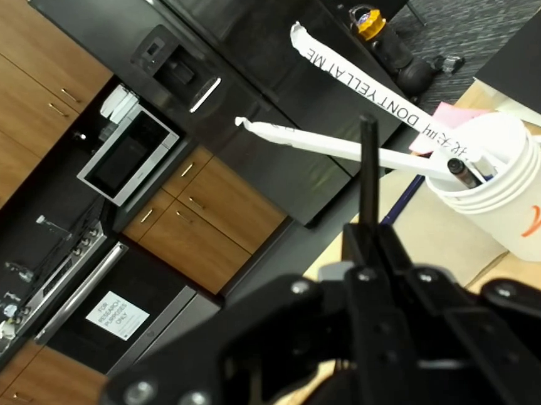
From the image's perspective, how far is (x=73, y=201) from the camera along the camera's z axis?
2.911m

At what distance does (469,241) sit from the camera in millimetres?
446

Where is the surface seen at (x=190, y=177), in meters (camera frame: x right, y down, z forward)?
(-0.446, -0.141, 2.608)

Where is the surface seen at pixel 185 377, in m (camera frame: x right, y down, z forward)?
(-0.016, 0.033, 0.087)

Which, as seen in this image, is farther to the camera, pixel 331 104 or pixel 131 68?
pixel 331 104

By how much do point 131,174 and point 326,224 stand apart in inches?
45.24

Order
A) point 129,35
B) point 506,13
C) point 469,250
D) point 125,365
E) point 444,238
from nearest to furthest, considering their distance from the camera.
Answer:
1. point 469,250
2. point 444,238
3. point 129,35
4. point 506,13
5. point 125,365

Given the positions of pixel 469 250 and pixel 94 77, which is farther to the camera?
pixel 94 77

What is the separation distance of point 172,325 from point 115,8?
181.2 cm

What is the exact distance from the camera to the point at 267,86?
2326mm

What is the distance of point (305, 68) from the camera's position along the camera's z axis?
7.652 ft

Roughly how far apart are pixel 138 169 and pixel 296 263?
1042 mm

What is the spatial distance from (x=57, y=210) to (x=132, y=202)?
23.80 inches

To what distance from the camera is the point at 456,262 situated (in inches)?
17.44

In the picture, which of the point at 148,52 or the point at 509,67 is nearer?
the point at 509,67

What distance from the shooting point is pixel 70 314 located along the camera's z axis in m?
2.670

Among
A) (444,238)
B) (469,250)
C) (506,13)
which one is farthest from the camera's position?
(506,13)

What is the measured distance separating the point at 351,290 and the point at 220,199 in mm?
2594

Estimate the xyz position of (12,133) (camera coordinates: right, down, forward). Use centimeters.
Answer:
(-138.4, -37.5, 253.6)

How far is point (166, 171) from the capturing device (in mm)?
2570

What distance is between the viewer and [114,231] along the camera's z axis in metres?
2.623

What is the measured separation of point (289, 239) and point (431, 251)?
2.348 meters

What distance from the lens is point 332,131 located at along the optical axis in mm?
2482
